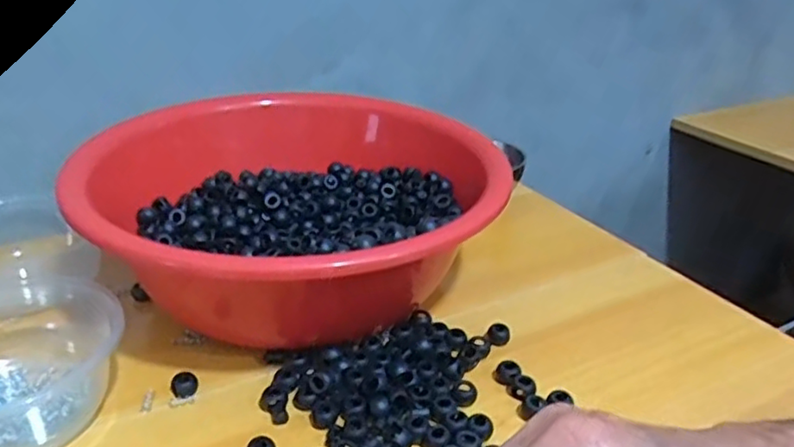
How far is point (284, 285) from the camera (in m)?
0.477
